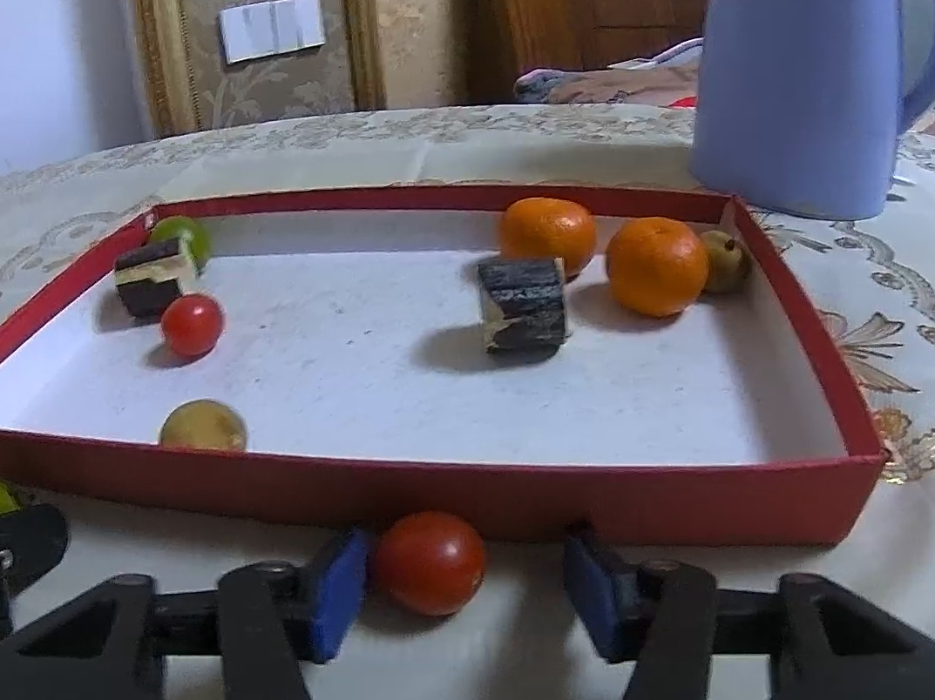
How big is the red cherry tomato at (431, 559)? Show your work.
Physical span ≈ 2.4 cm
Edges: (401, 604), (460, 518)
Apparent span = √((460 − 401)² + (604 − 518)²) = 104 px
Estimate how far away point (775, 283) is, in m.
0.241
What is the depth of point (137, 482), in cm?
17.8
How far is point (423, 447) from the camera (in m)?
0.210
